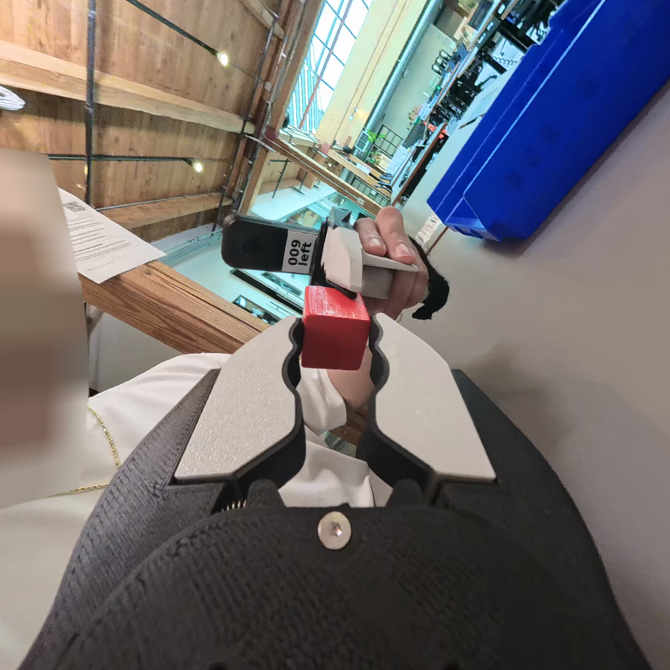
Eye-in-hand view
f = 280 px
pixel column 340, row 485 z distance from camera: 36 centimeters
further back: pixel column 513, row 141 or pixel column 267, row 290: pixel column 267, row 290
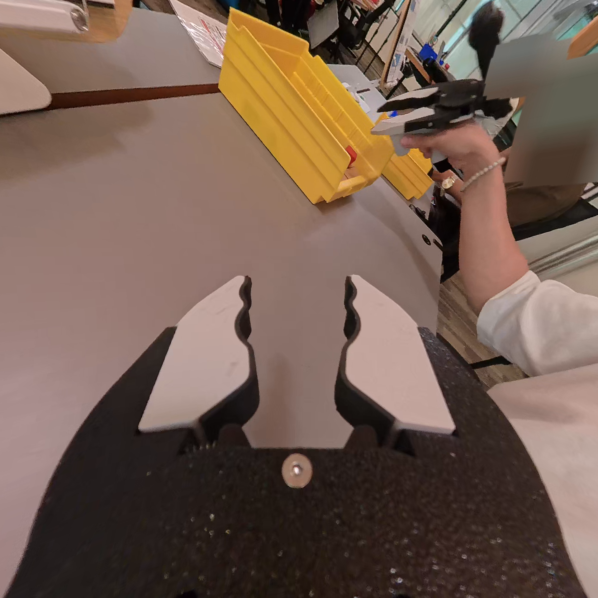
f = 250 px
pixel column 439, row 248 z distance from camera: 69 centimeters
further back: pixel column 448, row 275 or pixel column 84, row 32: pixel column 448, row 275
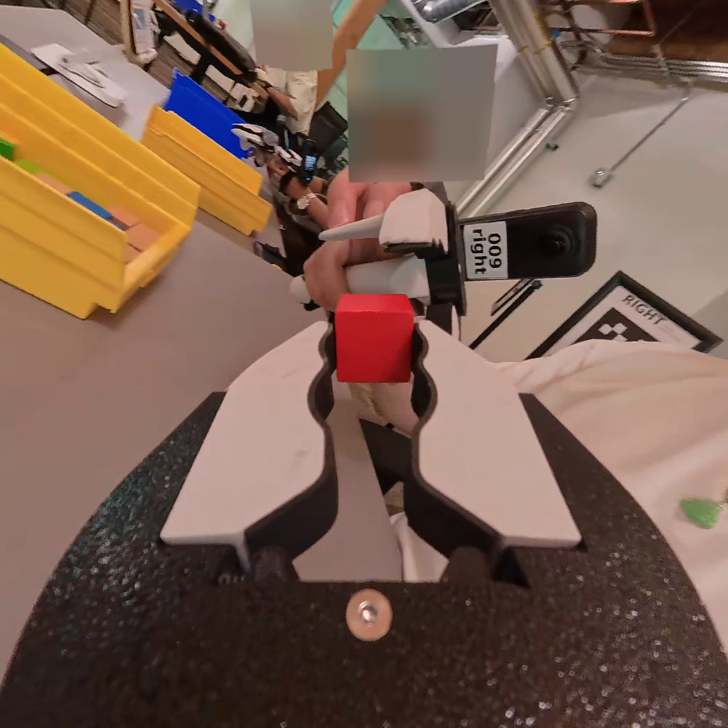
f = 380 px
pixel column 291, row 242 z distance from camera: 124 centimeters
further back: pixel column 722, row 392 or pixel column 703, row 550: pixel column 722, row 392
